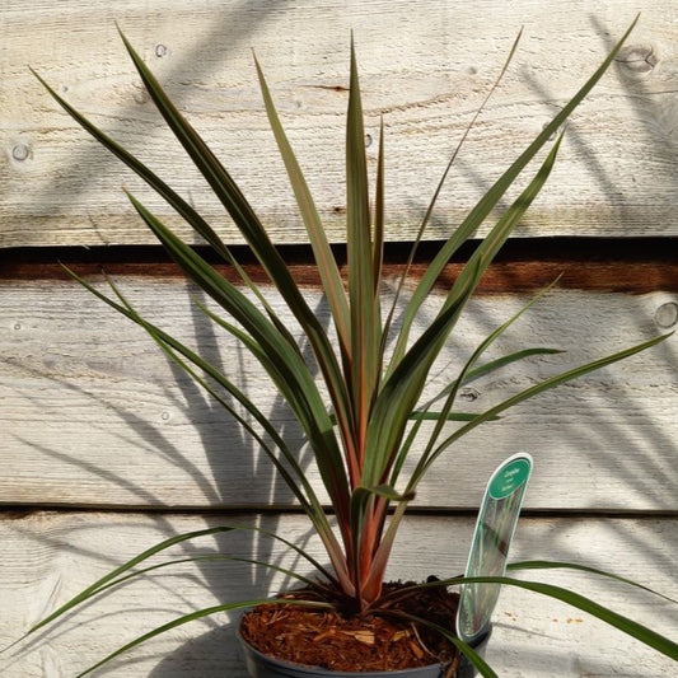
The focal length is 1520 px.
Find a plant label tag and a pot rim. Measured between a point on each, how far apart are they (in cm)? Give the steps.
Plant label tag: at (491, 543), depth ≈ 91.4 cm
Pot rim: at (344, 673), depth ≈ 85.3 cm
Offset across the image ≈ 11.0 cm
Depth offset = 91.4 − 85.3 = 6.1 cm
Total distance = √(offset across the image² + depth offset²) = √(11.0² + 6.1²) = 12.6 cm
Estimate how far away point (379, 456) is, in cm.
88.9
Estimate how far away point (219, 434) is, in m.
1.082
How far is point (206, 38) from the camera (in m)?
1.081
